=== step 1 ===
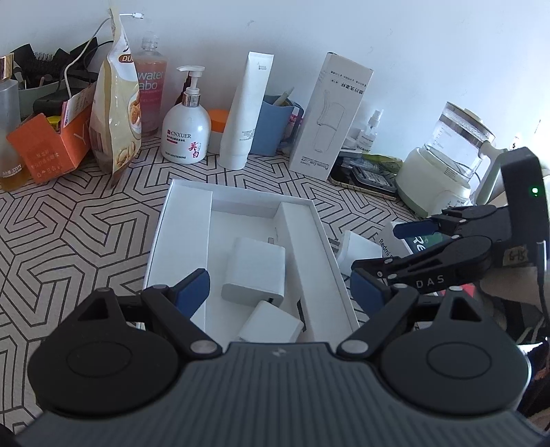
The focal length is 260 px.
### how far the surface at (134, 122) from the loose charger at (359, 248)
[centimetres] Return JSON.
{"estimate_cm": 31.4}

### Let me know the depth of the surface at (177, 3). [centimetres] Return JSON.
{"estimate_cm": 29.4}

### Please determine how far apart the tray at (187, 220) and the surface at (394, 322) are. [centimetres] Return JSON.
{"estimate_cm": 20.9}

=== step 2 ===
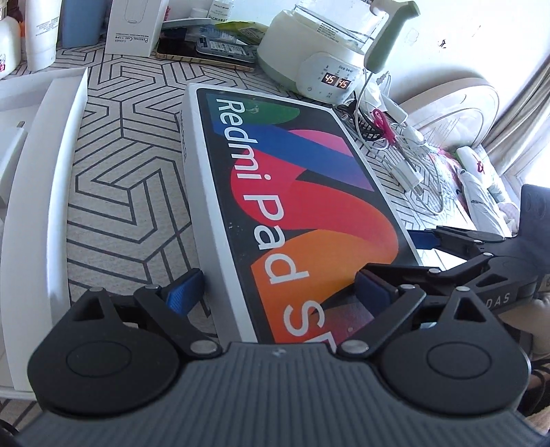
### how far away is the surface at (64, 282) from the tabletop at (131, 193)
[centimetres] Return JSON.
{"estimate_cm": 8.2}

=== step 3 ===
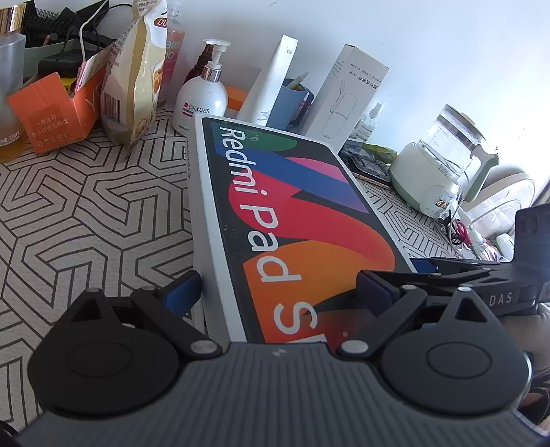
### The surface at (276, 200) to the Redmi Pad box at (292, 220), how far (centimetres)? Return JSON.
{"estimate_cm": 1.8}

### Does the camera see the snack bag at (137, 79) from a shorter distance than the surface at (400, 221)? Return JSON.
{"estimate": true}

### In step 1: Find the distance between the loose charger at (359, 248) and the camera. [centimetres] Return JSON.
{"estimate_cm": 28.5}

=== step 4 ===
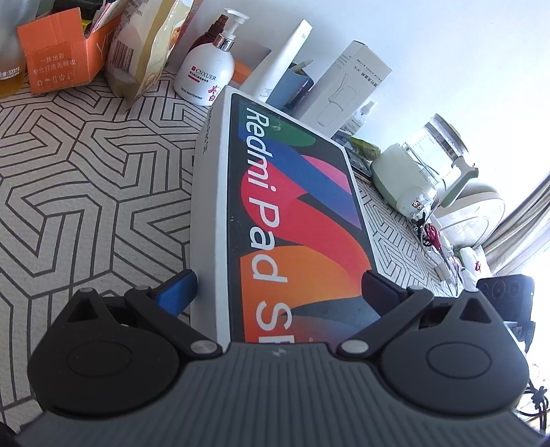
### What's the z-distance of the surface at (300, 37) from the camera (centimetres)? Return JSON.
{"estimate_cm": 28.7}

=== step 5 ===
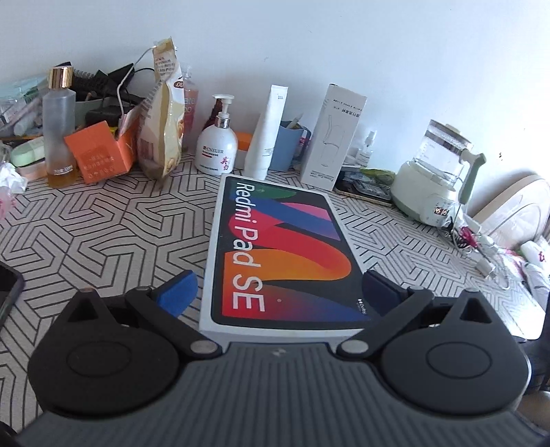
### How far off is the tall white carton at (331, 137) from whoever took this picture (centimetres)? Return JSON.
{"estimate_cm": 47.8}

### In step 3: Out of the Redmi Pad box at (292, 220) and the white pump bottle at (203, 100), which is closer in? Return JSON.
{"estimate": "Redmi Pad box"}

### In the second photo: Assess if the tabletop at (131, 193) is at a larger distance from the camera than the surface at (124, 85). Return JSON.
{"estimate": false}

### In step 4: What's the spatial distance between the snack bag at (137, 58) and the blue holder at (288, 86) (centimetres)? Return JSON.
{"estimate_cm": 26.9}

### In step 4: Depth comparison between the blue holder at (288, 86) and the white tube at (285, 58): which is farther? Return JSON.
{"estimate": "blue holder"}

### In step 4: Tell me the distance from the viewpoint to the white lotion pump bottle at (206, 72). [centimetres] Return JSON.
{"estimate_cm": 29.2}

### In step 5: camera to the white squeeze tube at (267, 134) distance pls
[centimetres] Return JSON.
{"estimate_cm": 43.2}

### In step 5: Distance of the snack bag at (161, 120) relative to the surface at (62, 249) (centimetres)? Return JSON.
{"estimate_cm": 21.3}

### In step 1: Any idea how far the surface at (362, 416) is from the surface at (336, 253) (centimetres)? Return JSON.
{"estimate_cm": 28.0}

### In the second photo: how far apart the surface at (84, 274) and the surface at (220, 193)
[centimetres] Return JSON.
{"estimate_cm": 10.2}

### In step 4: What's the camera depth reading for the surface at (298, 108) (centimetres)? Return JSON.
{"estimate_cm": 44.3}

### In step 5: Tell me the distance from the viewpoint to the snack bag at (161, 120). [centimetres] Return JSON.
{"estimate_cm": 31.1}

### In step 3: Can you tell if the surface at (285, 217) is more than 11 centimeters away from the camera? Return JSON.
{"estimate": true}

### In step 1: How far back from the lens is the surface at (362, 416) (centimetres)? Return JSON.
{"estimate_cm": 3.6}

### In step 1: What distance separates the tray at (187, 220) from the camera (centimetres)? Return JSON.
{"estimate_cm": 23.5}

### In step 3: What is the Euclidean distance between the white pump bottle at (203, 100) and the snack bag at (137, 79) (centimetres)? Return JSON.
{"estimate_cm": 11.9}

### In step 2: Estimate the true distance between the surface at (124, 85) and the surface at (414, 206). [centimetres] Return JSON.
{"estimate_cm": 40.6}

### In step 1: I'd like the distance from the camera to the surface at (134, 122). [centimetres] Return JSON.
{"estimate_cm": 27.1}

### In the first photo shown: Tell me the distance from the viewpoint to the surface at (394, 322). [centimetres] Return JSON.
{"estimate_cm": 6.8}

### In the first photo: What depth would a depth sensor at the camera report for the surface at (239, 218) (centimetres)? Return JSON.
{"estimate_cm": 30.4}

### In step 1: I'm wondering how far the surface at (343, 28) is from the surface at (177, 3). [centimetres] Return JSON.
{"estimate_cm": 29.9}

